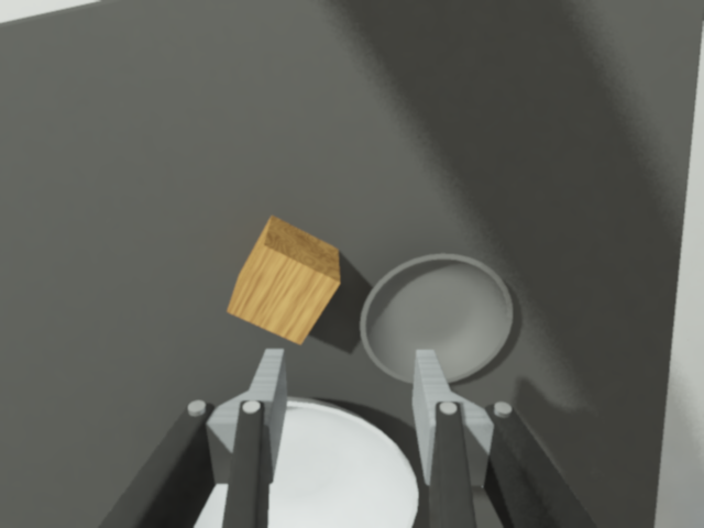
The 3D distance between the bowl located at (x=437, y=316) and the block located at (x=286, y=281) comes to 10 cm.
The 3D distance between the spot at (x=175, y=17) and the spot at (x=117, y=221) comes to 11 cm.
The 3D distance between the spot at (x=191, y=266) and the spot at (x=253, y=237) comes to 4 cm.
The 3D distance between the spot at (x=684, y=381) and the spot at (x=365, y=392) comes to 127 cm.
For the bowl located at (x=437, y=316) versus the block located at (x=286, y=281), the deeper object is the bowl.
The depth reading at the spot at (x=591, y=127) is 26 cm.
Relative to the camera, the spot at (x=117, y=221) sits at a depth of 27 cm.
